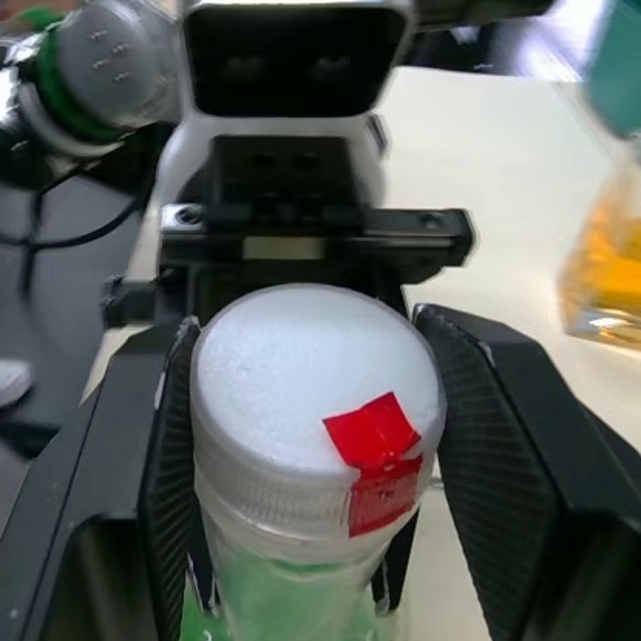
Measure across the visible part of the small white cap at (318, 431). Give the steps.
True span: about 4.0 cm
Edge pixels: (318, 286), (318, 539)
Span in the image = 539 - 286 = 253 px
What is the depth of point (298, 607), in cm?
10.0
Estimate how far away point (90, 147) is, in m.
0.295
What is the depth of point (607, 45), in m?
0.575
